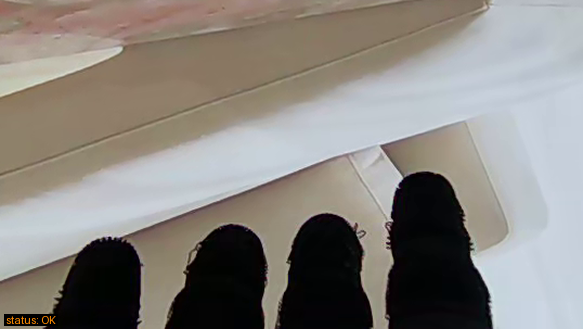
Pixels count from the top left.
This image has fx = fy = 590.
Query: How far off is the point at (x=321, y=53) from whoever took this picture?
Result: 0.546 meters from the camera.
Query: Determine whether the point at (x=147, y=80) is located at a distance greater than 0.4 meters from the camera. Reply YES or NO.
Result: YES
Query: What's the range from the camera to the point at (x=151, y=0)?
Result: It's about 0.401 meters away.
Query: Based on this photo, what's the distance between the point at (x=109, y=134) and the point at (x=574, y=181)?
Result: Roughly 0.451 meters.
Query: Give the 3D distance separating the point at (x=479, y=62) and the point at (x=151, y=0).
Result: About 0.340 meters, straight-line.
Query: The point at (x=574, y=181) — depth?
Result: 0.595 meters or so.
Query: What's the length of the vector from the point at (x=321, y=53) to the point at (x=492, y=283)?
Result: Just about 0.265 meters.
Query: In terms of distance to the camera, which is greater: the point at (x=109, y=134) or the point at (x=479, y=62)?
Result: The point at (x=479, y=62) is deeper.
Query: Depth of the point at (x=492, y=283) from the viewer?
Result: Around 0.553 meters.
